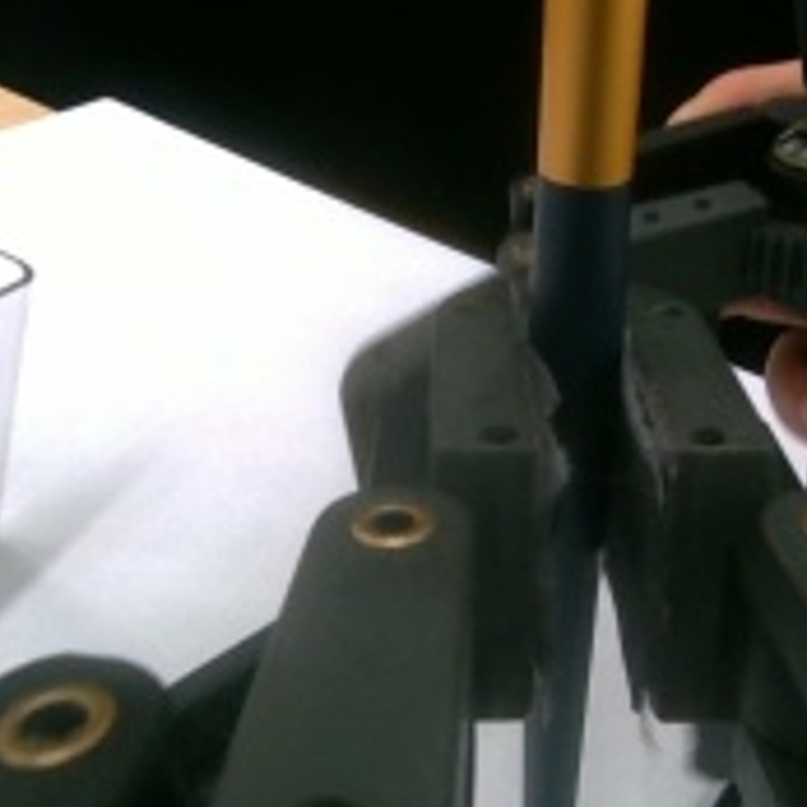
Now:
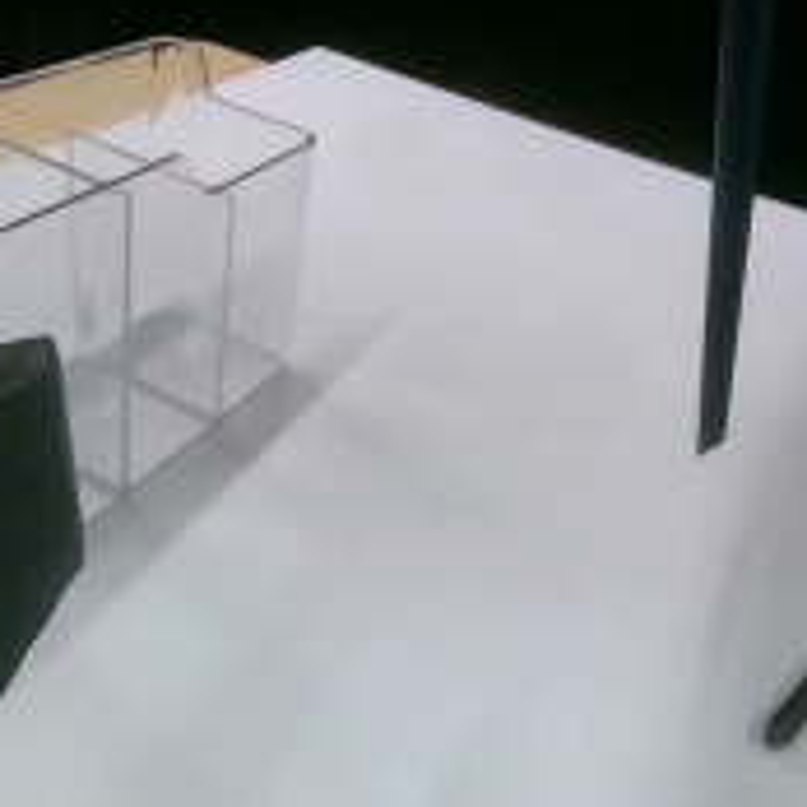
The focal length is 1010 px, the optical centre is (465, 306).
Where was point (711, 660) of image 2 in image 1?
out of view
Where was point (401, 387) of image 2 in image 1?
[142, 565]
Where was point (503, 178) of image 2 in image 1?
[304, 276]
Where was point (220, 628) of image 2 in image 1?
out of view
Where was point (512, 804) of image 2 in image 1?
out of view
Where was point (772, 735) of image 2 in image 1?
out of view
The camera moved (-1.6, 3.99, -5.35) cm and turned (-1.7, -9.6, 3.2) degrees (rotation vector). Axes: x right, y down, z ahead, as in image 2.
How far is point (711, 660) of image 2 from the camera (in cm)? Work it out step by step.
Same point in image 1: out of view, so can't triangulate
Estimated depth: about 27.2 cm
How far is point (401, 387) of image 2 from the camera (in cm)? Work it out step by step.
Same point in image 1: (142, 565)
Lens distortion: small
Without the rotation = (142, 565) rotated by (1.7, 9.6, -3.2) degrees = (335, 537)
Shift in y = 537 - 387 = 150 px
Pixels from centre = 537 - 306 = 231 px
Depth = (focal length * move down - pixels from centre * move ahead) / shift = (1010 * 3.99 - 231 * (-5.35)) / 150 = (4029.9 - (-1235.85)) / 150 = 5265.75 / 150 = 35.1 cm
